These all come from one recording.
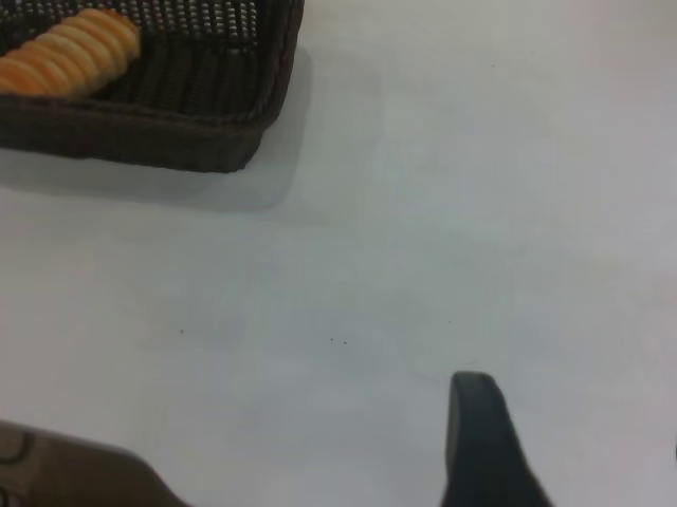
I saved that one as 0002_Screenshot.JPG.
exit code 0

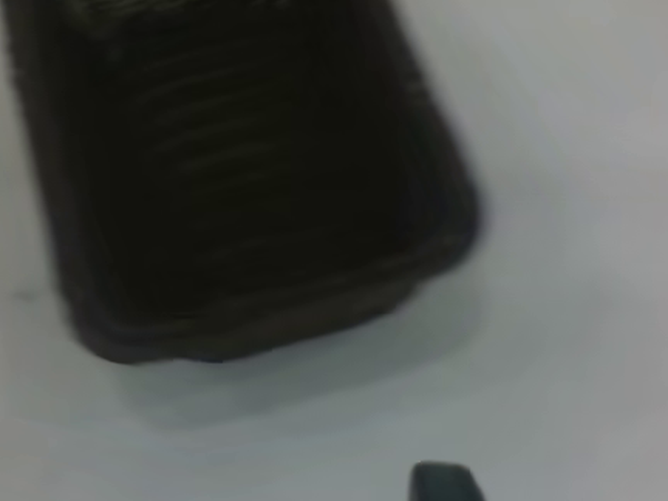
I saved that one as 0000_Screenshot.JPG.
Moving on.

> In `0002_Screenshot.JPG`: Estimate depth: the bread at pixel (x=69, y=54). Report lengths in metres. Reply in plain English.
The bread at pixel (x=69, y=54) sits about 0.525 m away.
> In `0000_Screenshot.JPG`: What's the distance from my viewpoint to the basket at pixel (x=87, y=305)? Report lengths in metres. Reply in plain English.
The basket at pixel (x=87, y=305) sits about 0.404 m away.
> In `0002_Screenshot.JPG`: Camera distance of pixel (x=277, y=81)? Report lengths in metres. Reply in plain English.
Depth: 0.472 m.
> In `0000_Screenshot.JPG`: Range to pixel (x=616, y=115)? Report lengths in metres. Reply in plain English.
It's 0.582 m away.
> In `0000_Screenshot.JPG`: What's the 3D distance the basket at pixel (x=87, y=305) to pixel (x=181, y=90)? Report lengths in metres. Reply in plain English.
Around 0.223 m, point to point.
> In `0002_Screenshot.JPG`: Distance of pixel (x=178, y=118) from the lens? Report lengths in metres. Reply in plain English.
I'd estimate 0.451 m.
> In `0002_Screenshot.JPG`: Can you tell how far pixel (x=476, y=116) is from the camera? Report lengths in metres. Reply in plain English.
That's 0.578 m.
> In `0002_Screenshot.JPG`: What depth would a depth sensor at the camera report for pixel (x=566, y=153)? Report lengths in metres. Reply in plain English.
I'd estimate 0.560 m.
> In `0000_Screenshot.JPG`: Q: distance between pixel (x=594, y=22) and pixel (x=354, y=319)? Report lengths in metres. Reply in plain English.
About 0.277 m.
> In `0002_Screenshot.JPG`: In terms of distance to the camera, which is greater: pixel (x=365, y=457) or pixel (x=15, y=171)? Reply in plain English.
Pixel (x=15, y=171) is the farther one.
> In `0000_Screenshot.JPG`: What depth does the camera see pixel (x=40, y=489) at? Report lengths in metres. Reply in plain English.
Around 0.467 m.
